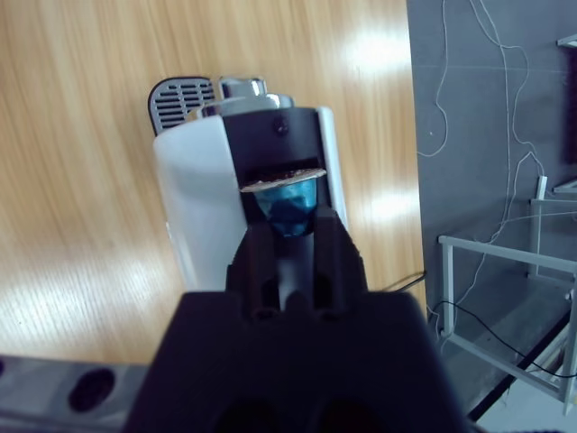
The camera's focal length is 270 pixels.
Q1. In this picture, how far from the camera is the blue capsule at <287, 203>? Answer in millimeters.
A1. 118

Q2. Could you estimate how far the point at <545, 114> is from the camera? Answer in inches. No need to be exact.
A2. 88

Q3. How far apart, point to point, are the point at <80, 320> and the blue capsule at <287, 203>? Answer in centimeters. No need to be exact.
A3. 29

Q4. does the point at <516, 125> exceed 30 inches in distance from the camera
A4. yes

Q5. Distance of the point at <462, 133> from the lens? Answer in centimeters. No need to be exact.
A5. 174

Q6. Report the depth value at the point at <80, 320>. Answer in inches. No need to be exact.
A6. 11

